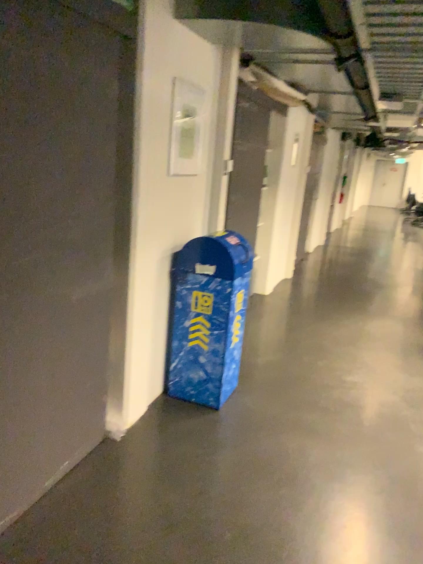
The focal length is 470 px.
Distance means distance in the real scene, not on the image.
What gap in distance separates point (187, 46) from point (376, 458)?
2.56m

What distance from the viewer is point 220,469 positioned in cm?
240

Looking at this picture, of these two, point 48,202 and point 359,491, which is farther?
point 359,491

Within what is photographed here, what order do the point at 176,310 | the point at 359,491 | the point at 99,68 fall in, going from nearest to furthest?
1. the point at 99,68
2. the point at 359,491
3. the point at 176,310

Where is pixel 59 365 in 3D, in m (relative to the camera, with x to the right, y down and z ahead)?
(-0.67, 0.40, 2.09)

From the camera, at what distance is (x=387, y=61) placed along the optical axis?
2.46 metres

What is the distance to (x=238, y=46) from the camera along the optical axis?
2.74 metres

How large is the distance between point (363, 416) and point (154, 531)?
165 centimetres

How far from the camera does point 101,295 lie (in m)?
2.38

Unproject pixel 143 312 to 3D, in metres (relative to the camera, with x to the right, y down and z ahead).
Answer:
(-0.39, 0.22, 2.75)

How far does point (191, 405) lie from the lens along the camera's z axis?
2.99m

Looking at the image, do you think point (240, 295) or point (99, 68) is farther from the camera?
point (240, 295)

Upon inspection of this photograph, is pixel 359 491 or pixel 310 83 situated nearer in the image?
pixel 359 491

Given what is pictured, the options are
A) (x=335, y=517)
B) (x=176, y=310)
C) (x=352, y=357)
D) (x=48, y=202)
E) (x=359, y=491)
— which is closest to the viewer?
(x=48, y=202)

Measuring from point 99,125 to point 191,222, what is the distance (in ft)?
3.88

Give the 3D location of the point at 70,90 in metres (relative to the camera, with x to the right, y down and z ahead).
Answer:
(-0.55, -0.73, 1.85)

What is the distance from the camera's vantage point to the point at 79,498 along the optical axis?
2.11 meters

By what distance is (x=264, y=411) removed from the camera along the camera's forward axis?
3002 mm

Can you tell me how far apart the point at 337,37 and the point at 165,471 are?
7.52 feet

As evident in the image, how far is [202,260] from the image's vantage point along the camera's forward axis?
9.09 feet

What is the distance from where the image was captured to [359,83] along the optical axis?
325 cm

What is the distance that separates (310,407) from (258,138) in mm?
2498

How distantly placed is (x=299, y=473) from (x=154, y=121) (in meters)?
1.98
